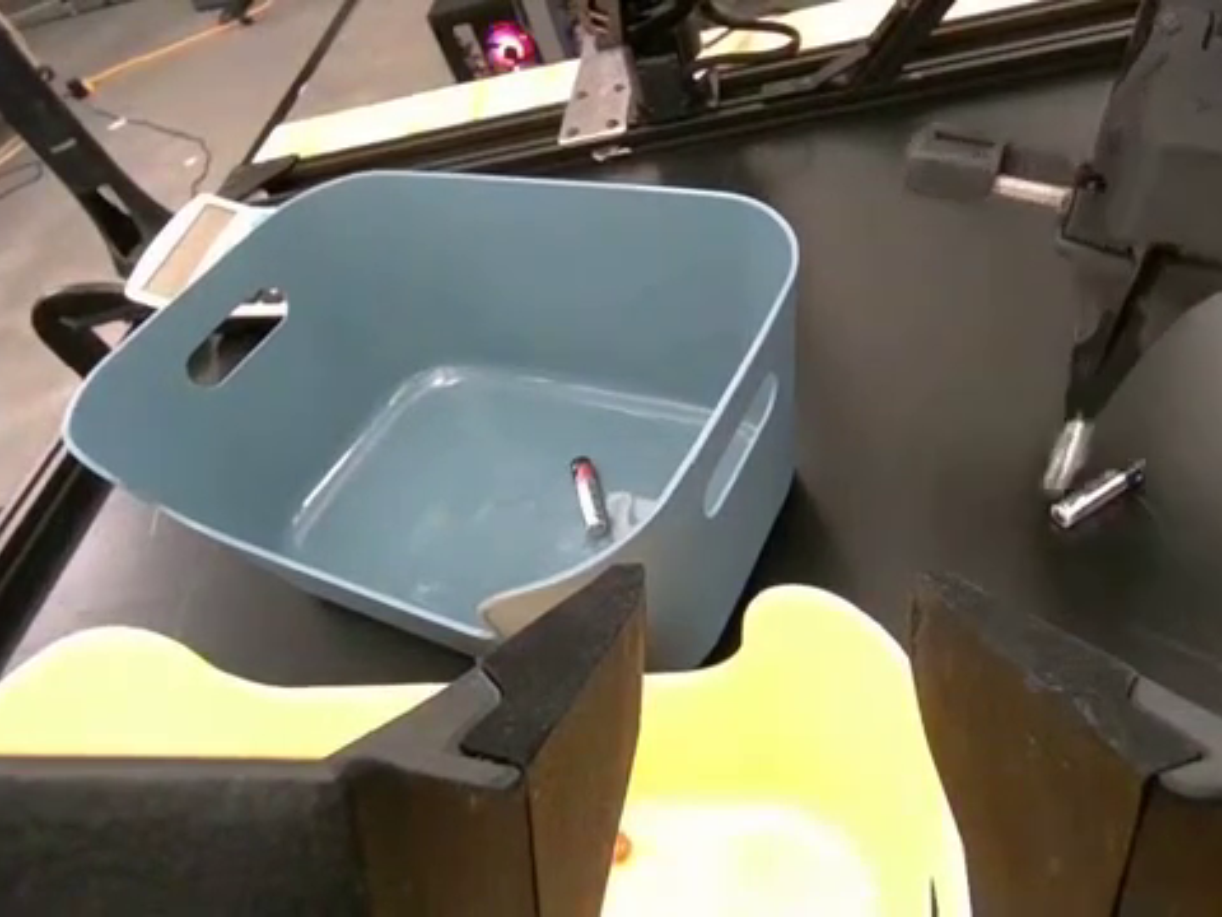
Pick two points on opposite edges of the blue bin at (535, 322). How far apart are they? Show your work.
Physical span ≈ 29.3 cm
Edge pixels: (91, 376), (794, 440)
Apparent span = √((794 − 91)² + (440 − 376)²) = 706 px
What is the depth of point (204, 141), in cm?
297.4
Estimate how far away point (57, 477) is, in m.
0.49
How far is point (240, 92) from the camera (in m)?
3.19
